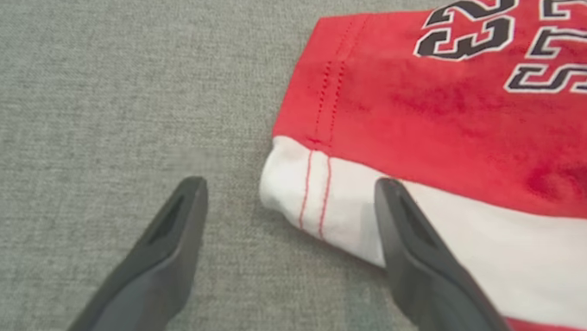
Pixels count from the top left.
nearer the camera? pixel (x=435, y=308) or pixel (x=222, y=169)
Pixel (x=435, y=308)
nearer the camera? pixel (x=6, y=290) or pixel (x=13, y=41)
Pixel (x=6, y=290)
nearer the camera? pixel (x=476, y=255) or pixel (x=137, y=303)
Pixel (x=137, y=303)
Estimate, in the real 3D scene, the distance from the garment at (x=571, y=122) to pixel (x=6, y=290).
6.4 inches
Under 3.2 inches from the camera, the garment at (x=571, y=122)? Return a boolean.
False
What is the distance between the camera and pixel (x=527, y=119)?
5.3 inches
